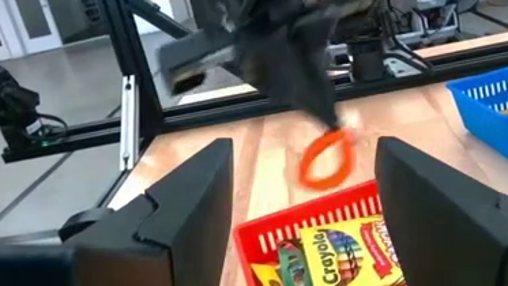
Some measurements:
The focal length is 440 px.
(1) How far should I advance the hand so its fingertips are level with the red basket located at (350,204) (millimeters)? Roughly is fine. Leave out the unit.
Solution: 198
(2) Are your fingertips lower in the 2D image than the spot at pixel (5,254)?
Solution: no
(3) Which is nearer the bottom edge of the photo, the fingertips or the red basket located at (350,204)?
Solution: the red basket located at (350,204)
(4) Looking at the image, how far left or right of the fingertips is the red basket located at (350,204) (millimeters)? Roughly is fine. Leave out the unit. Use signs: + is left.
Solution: -60
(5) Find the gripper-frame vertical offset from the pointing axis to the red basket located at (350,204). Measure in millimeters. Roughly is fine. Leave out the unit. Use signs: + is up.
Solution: -162
